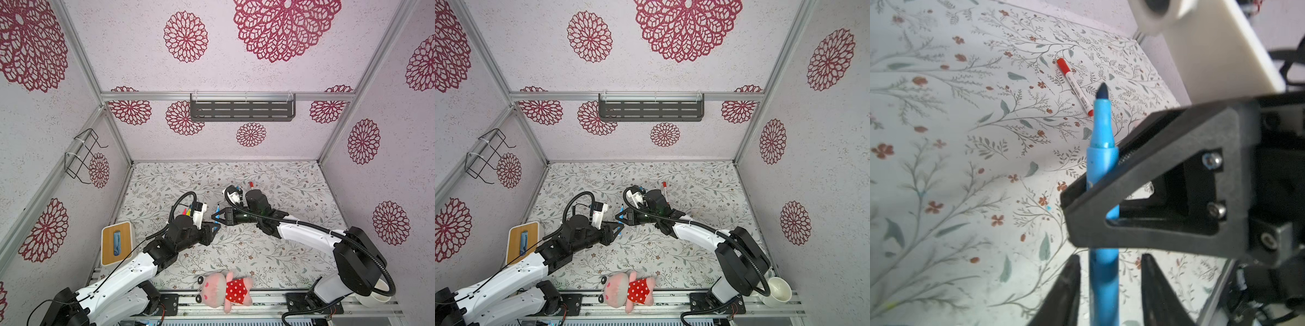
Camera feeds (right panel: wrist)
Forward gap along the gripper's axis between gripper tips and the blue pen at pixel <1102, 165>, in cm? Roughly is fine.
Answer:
1 centimetre
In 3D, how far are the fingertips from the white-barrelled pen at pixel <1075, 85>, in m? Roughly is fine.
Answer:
0.37 metres
